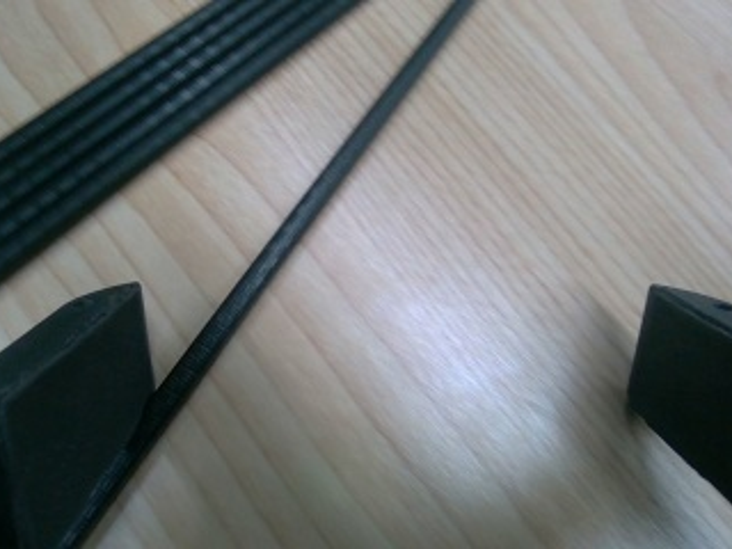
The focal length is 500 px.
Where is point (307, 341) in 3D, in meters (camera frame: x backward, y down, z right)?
(-0.098, 0.013, -0.012)

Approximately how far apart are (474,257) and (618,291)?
0.030m

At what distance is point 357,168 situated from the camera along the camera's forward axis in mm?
110

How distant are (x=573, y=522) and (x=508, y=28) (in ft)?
0.363

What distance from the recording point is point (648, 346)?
81 millimetres

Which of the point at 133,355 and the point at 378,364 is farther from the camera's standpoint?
the point at 378,364

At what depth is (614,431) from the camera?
9.5 centimetres

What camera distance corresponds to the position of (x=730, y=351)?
6.7 cm

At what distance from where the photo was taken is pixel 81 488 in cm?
6.5

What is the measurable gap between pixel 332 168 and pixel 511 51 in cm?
5.4

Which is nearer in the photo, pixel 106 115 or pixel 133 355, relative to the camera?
pixel 133 355

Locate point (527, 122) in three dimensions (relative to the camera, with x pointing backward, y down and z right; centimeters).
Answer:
(-11.6, -3.5, 3.7)

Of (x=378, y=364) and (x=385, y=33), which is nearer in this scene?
(x=378, y=364)

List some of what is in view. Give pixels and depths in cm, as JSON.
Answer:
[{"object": "rod", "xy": [319, 193], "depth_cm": 10.7}]

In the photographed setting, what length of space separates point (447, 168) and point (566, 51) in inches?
1.77

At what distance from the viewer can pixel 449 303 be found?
101mm

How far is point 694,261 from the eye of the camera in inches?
4.19

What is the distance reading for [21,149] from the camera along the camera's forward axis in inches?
4.11
